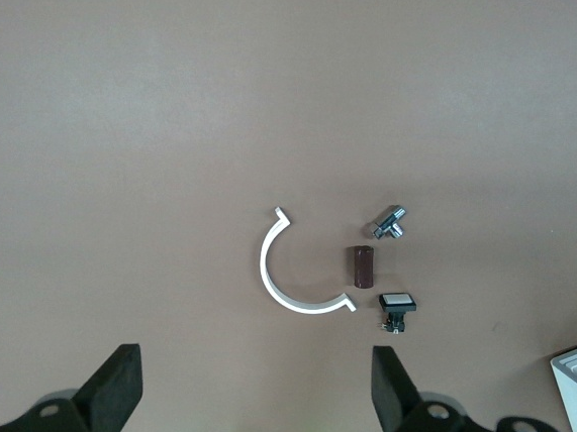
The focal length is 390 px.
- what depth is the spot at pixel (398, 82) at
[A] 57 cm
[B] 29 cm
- [A]
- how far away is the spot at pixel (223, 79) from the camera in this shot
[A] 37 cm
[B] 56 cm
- [B]
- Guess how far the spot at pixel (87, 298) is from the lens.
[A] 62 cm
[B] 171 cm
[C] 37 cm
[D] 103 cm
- [A]
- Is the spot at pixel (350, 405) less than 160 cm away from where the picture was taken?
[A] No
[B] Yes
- [B]
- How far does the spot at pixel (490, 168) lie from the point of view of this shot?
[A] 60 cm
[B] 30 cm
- [A]
